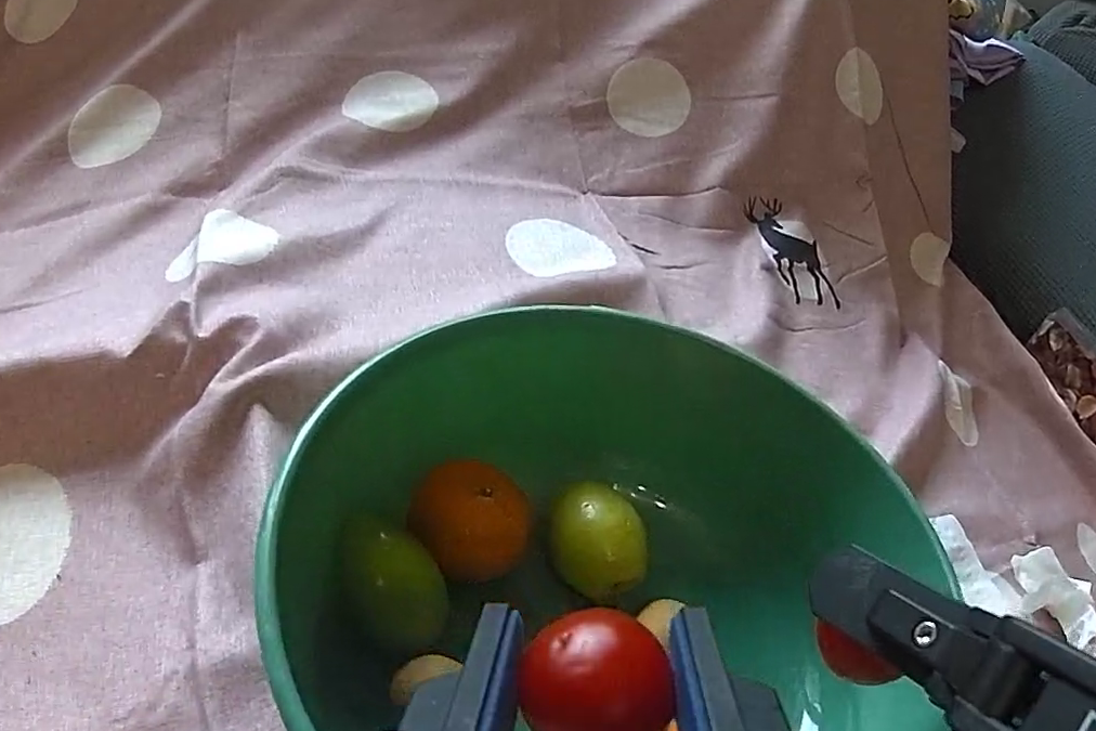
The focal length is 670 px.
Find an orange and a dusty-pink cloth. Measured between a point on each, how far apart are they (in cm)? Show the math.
Orange: pixel (471, 517), depth ≈ 20.9 cm
Dusty-pink cloth: pixel (80, 194), depth ≈ 28.1 cm
Gap across the image ≈ 32.4 cm
Depth gap = 28.1 - 20.9 = 7.2 cm
Distance = sqrt(gap across the image^2 + depth gap^2) = sqrt(32.4^2 + 7.2^2) = 33.2 cm
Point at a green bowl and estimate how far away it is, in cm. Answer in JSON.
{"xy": [742, 472], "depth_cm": 25.1}
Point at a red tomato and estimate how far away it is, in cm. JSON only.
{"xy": [598, 678], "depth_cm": 10.4}
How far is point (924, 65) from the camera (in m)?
0.479
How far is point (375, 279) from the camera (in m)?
0.315
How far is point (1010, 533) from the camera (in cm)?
37.8
